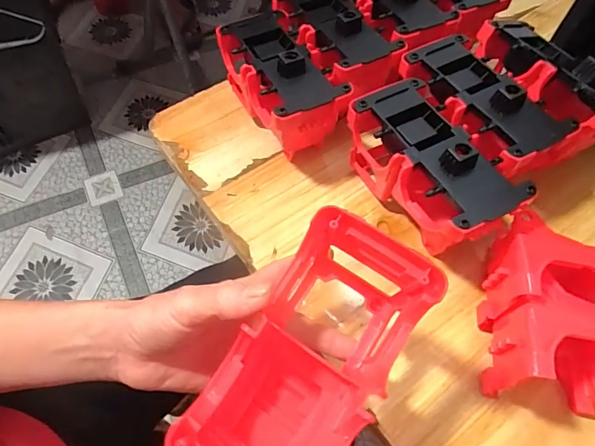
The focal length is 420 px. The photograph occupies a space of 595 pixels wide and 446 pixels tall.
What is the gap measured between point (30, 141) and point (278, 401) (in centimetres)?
109.3

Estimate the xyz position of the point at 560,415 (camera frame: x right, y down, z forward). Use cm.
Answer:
(19.6, 14.4, 34.6)

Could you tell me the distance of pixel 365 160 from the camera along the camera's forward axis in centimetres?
43.5

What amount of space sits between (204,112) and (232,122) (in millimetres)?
40

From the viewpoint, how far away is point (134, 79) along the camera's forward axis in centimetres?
120.6

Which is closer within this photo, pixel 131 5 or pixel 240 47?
pixel 240 47

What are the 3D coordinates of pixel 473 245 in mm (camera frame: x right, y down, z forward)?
(163, 20, 413)

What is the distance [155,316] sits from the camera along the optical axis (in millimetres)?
252

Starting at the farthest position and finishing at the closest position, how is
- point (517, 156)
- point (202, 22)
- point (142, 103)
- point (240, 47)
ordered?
point (202, 22), point (142, 103), point (240, 47), point (517, 156)

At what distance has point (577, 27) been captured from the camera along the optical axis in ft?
1.696

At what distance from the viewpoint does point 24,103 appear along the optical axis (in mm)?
959

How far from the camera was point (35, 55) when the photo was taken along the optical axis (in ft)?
2.780

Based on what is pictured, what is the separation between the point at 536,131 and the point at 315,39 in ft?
0.744

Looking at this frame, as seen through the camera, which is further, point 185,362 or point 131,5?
point 131,5

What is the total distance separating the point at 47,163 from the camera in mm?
1053

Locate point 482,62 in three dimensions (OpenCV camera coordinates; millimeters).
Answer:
(181, -159, 424)

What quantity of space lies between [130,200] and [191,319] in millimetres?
866

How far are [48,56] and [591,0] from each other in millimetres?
952

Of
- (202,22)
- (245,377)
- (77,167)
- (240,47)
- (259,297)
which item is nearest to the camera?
(259,297)

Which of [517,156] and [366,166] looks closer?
[517,156]

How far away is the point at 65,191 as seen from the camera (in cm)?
102.3

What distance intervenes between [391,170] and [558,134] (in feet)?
0.462

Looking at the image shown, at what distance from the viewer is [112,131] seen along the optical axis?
111.5cm
